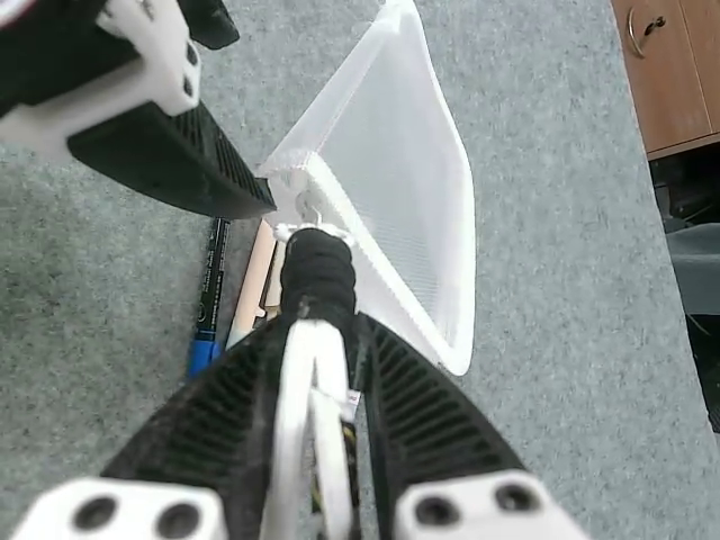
viewer distance to point (183, 366) = 28.8 centimeters.
point (180, 277) range from camera = 29.0 centimeters.
depth to the wooden cabinet located at (675, 68) = 99.1 centimeters.
depth of point (545, 296) = 39.7 centimeters.
